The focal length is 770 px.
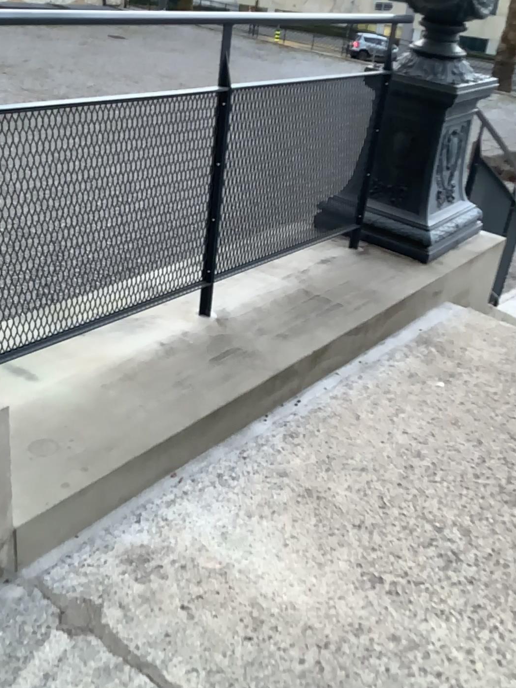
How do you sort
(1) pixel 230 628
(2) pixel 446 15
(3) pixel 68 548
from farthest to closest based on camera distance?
(2) pixel 446 15, (3) pixel 68 548, (1) pixel 230 628

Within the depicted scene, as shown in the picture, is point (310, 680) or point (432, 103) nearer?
point (310, 680)

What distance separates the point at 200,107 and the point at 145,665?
1.62 metres

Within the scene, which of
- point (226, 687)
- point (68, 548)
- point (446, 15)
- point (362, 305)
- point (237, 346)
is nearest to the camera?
point (226, 687)

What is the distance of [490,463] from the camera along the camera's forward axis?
8.18ft

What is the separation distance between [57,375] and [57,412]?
20cm

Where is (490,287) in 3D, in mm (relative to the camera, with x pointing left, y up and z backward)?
(-1333, 324, -4417)

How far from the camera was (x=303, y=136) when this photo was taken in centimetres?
297

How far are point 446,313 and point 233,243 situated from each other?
48.1 inches

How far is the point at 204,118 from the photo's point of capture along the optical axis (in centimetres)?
245

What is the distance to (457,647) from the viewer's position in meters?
1.79

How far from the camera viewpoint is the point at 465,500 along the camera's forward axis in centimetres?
230

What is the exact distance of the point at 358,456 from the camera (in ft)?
8.02

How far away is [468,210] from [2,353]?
2627mm

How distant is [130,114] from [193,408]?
2.85 ft

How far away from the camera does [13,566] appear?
71.6 inches

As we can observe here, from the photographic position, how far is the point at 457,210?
3829 millimetres

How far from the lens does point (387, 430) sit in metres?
2.60

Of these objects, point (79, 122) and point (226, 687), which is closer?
point (226, 687)

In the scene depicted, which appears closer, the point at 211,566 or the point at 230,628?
the point at 230,628

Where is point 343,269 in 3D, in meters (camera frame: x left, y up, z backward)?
(-0.38, 0.33, -3.41)

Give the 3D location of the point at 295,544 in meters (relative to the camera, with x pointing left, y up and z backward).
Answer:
(-0.10, -0.53, -2.05)

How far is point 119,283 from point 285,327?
0.70 meters
